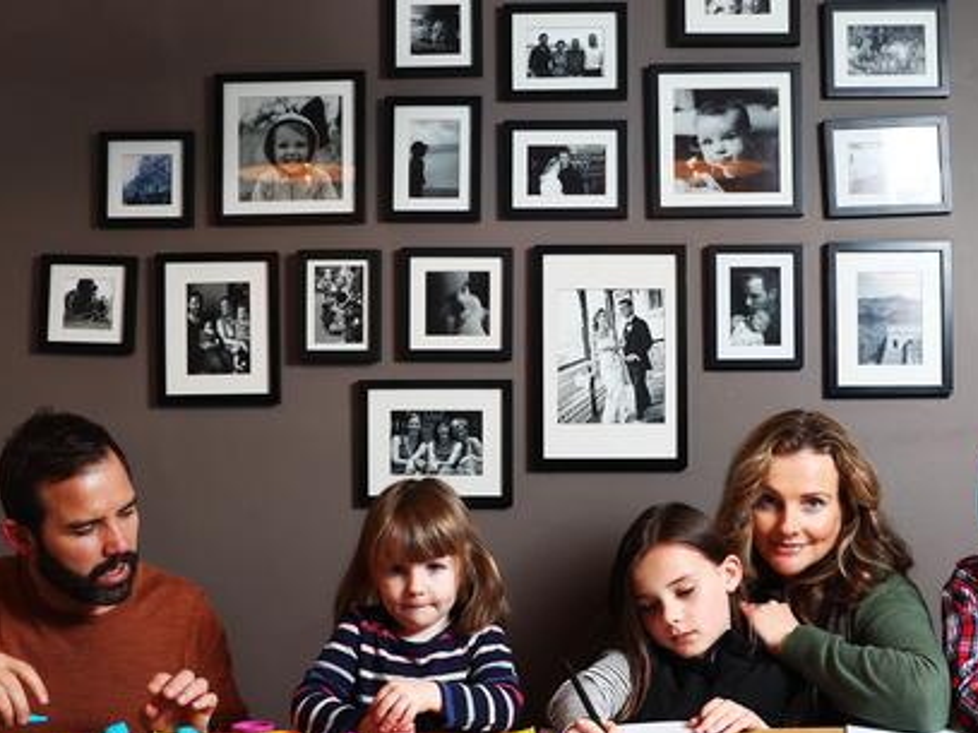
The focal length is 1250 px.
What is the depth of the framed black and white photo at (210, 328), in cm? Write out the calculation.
Edges: (217, 253), (217, 405)
Physical size ≈ 32.9 cm
Size in the image = 405 − 253 = 152 px
Distance = focal length × physical size ÷ size in the image = 1250 × 32.9 ÷ 152 = 270.6 cm
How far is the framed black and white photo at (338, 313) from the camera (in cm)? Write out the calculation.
Edges: (338, 250), (338, 363)
Physical size ≈ 24.2 cm
Size in the image = 363 − 250 = 113 px
Distance = focal length × physical size ÷ size in the image = 1250 × 24.2 ÷ 113 = 267.7 cm
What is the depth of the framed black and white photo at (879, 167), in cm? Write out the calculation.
Edges: (823, 166), (950, 166)
Physical size ≈ 26.8 cm
Size in the image = 950 − 823 = 127 px
Distance = focal length × physical size ÷ size in the image = 1250 × 26.8 ÷ 127 = 263.8 cm
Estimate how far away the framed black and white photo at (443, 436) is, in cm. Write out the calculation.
Edges: (352, 443), (513, 443)
Physical size ≈ 34.1 cm
Size in the image = 513 − 352 = 161 px
Distance = focal length × physical size ÷ size in the image = 1250 × 34.1 ÷ 161 = 264.8 cm
